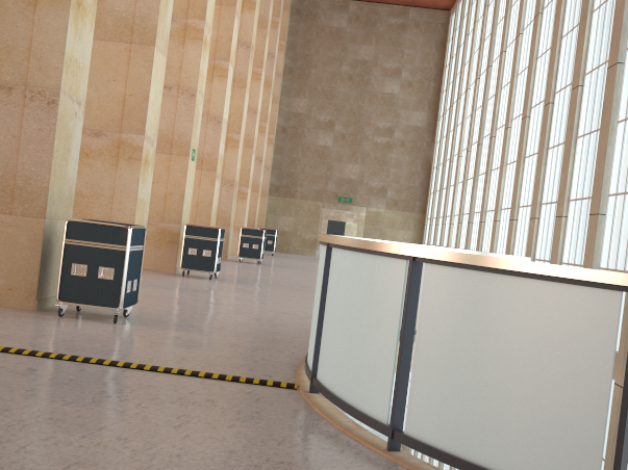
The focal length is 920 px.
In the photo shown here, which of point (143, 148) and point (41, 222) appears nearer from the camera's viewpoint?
point (41, 222)

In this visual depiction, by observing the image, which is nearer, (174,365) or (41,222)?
(174,365)

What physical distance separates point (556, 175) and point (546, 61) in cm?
510

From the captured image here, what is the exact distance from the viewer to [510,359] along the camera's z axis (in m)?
6.75

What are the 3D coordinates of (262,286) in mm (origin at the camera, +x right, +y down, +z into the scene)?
(-1476, 1488, 26558)

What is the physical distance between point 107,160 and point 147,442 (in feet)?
48.6

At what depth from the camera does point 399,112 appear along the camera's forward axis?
202 feet

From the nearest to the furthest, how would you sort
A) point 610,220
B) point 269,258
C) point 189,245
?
point 610,220, point 189,245, point 269,258

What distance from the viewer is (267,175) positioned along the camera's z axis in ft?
199

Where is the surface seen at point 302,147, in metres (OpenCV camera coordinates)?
(-0.78, -5.90, 61.84)

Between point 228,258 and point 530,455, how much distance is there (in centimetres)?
3559

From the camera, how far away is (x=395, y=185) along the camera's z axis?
61706 millimetres

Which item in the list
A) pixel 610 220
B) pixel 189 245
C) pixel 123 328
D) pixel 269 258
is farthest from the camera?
pixel 269 258

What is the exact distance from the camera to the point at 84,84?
624 inches

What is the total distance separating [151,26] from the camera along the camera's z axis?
69.3 ft

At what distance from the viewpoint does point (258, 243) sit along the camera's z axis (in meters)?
39.9

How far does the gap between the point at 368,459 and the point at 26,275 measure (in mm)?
8716

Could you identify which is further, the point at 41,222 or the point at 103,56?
the point at 103,56

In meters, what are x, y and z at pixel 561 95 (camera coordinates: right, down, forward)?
(7.24, -4.09, 27.13)

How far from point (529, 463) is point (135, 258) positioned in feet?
30.8

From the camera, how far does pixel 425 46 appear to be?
202 ft

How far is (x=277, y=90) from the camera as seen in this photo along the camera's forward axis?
60652 mm

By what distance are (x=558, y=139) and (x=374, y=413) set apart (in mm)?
20099
